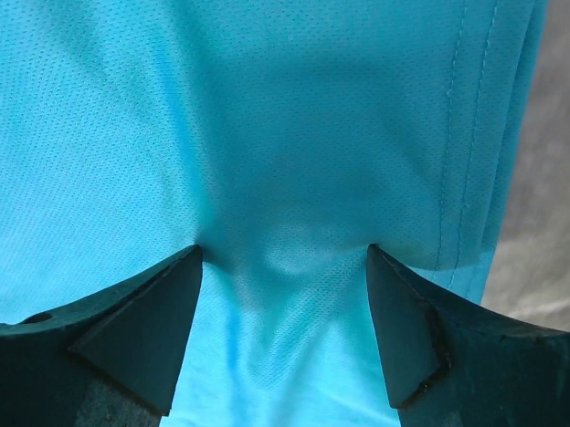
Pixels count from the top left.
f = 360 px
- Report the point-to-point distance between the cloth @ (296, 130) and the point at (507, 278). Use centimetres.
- about 11.3cm
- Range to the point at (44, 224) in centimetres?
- about 14.7cm
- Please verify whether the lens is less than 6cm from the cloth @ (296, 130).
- no
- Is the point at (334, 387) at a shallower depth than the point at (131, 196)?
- no
